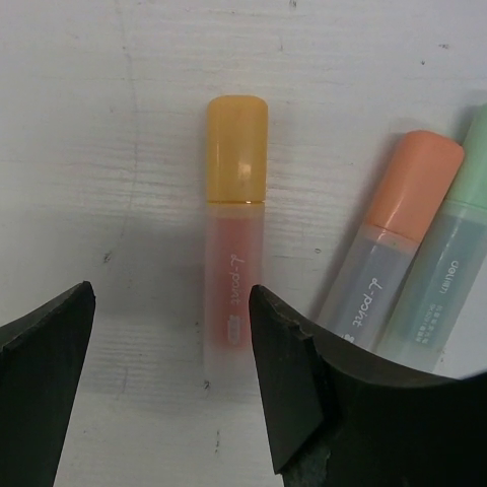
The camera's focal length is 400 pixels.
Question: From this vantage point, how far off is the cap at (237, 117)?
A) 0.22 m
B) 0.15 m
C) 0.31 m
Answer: B) 0.15 m

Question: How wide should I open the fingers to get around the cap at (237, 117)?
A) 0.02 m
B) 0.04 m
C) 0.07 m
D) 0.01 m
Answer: A) 0.02 m

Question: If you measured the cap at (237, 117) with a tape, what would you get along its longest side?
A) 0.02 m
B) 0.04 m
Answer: B) 0.04 m

